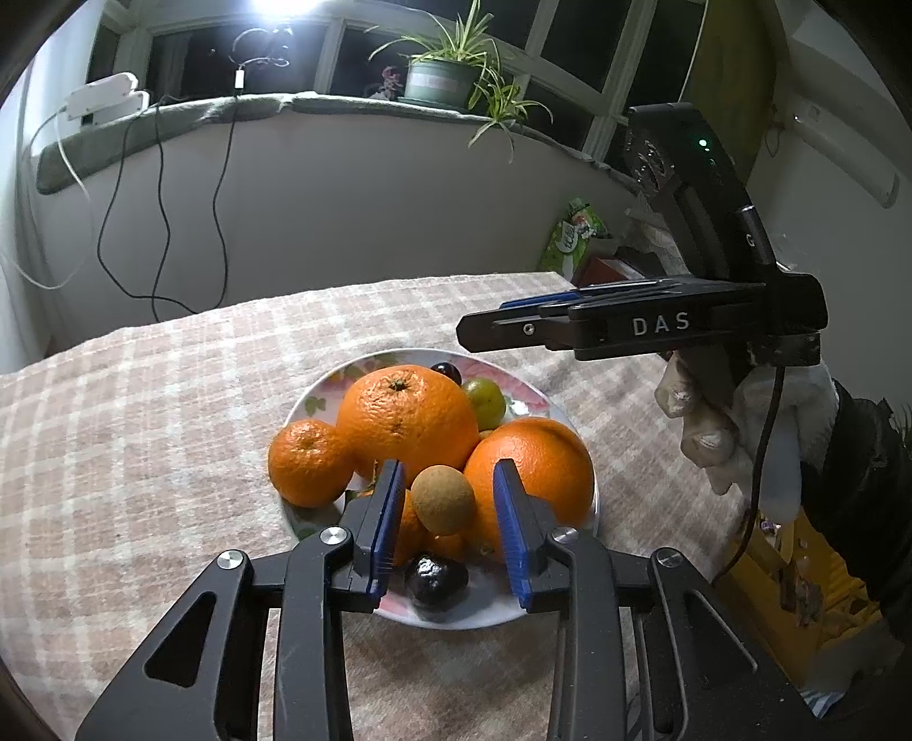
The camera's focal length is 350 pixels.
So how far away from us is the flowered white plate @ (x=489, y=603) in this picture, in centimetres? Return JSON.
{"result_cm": 13.1}
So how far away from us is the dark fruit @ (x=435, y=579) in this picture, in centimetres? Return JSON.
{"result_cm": 12.3}
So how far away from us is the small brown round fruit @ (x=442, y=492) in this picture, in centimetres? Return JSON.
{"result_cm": 13.1}
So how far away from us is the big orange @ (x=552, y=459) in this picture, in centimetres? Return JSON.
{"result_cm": 14.4}
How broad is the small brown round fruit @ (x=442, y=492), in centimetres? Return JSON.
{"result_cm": 2.4}
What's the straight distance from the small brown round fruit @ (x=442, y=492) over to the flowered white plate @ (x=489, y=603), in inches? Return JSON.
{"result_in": 2.3}
